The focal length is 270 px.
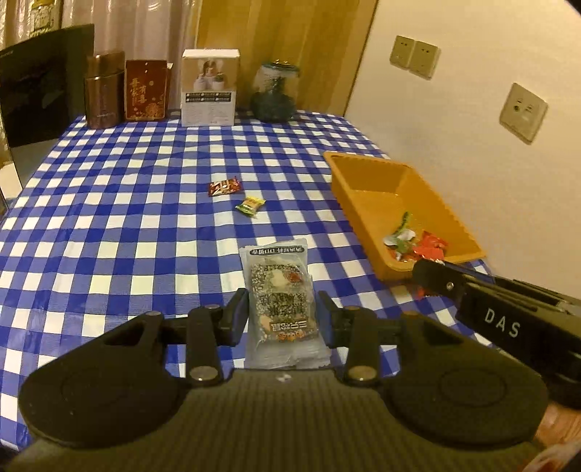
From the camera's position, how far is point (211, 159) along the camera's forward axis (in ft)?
1.68

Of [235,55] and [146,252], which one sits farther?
[235,55]

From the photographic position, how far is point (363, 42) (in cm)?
68.2

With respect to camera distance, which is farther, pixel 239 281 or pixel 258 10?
pixel 258 10

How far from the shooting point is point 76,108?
0.62 m

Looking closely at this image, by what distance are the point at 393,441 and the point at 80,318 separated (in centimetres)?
31.4

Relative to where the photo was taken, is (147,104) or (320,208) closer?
(320,208)

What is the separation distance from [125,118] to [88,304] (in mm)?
526

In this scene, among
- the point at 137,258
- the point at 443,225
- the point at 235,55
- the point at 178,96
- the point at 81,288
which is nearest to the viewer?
the point at 81,288

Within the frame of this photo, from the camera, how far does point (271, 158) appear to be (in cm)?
55.4

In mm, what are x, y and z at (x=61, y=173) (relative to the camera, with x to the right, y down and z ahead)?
(-433, -110, 389)

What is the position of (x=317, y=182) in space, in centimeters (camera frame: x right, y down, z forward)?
(6.6, -9.0, 51.5)

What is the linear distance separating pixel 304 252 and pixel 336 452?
136 mm

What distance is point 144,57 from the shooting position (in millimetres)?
1156

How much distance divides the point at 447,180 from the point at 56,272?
72.0 centimetres

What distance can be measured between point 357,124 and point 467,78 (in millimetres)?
430

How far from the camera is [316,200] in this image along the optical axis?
470mm

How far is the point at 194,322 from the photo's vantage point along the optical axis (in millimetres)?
88

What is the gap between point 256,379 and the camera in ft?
0.19

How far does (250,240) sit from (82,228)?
254mm

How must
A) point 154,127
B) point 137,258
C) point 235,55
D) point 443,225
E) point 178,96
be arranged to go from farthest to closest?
point 178,96 > point 154,127 > point 235,55 > point 443,225 > point 137,258

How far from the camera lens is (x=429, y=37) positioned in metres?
0.46

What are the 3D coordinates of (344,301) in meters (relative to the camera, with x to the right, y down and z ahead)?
(0.075, 0.089, 0.320)
